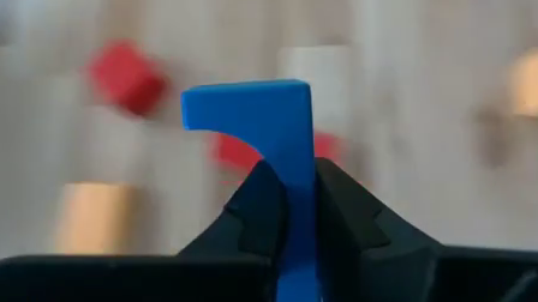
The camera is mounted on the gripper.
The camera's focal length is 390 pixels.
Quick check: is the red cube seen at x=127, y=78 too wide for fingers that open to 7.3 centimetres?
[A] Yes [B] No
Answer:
[B] No
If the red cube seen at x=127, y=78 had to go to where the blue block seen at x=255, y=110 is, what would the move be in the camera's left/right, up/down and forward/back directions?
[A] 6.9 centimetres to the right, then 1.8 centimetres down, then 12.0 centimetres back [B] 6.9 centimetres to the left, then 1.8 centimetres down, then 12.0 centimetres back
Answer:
[A] 6.9 centimetres to the right, then 1.8 centimetres down, then 12.0 centimetres back
